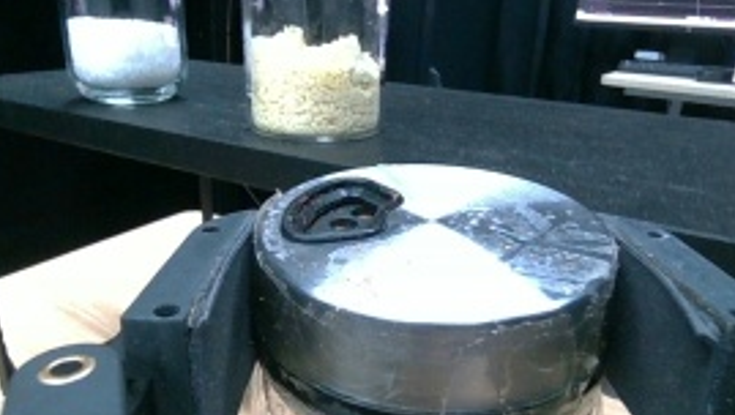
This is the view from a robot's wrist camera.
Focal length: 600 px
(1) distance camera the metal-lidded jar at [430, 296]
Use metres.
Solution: ~0.071 metres.
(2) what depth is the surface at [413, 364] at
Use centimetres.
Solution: ~6.7 centimetres.
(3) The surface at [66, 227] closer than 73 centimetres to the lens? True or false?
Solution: False.
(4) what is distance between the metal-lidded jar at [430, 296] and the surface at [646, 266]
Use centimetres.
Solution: ~3.2 centimetres.
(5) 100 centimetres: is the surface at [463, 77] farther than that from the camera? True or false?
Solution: True.
